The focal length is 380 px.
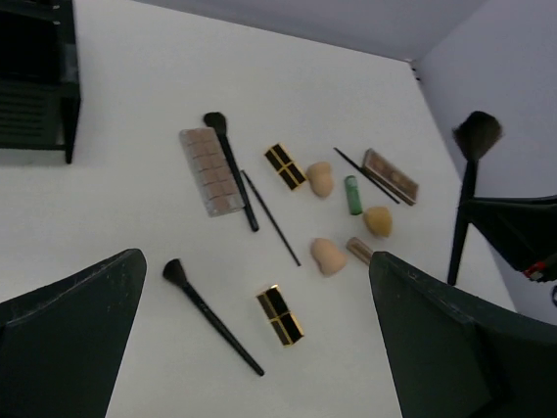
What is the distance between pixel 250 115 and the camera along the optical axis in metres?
0.605

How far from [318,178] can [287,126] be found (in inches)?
4.29

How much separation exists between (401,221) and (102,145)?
50.3 cm

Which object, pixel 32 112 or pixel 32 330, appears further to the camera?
pixel 32 112

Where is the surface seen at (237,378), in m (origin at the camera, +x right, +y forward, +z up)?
(-0.048, 0.441, -0.197)

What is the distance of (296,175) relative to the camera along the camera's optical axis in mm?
577

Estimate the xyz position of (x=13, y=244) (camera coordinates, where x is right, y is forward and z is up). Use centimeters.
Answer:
(-26.9, 37.9, -3.6)

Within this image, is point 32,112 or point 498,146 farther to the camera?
point 498,146

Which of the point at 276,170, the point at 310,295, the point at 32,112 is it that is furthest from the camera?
the point at 276,170

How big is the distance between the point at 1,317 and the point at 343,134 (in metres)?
0.664

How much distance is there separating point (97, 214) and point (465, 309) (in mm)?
425

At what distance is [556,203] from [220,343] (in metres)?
0.374

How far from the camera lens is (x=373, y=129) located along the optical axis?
75.1cm

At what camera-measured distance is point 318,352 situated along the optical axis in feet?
1.660

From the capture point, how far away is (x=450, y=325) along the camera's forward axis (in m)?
0.084

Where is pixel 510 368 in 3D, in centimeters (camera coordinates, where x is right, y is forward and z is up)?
(3.9, 6.3, -2.7)

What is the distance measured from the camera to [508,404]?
65mm

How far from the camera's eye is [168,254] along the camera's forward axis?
0.456 m

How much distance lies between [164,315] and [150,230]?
0.102 metres

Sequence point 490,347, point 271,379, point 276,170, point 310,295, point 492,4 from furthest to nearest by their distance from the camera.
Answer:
point 492,4 → point 276,170 → point 310,295 → point 271,379 → point 490,347

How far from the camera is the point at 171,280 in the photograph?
1.438 feet

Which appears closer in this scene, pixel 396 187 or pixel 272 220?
pixel 272 220

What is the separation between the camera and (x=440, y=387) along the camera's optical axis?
8.9 centimetres
